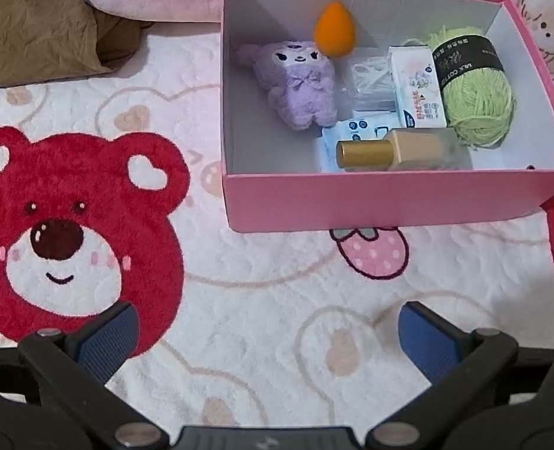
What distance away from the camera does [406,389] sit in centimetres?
32.4

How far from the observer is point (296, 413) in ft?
1.031

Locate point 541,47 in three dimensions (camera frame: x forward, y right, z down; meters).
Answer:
(0.407, 0.302, -0.198)

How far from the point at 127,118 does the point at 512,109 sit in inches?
14.84

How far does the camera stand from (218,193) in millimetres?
381

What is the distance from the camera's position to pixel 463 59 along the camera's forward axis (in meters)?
0.367

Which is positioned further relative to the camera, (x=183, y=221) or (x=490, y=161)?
(x=490, y=161)

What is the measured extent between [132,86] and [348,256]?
265 mm

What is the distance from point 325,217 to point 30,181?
0.893 feet

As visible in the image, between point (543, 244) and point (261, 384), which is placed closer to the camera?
point (261, 384)

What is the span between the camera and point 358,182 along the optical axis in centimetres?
28.5

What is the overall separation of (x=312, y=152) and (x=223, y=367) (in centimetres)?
20.3

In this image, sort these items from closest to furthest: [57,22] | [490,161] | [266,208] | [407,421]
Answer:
[407,421]
[266,208]
[57,22]
[490,161]

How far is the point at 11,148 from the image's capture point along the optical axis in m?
0.379

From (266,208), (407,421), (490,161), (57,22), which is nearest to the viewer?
(407,421)

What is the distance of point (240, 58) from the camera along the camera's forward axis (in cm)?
40.4

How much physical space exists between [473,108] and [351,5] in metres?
0.149

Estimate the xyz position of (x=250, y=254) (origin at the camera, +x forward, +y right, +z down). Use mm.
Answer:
(362, -22, 24)

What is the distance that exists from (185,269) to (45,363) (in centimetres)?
27.5

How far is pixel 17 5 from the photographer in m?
0.344

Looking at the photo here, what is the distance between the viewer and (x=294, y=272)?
35.9cm

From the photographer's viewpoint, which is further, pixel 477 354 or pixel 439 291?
pixel 439 291

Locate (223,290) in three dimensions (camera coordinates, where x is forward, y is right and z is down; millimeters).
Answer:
(349, -43, 52)
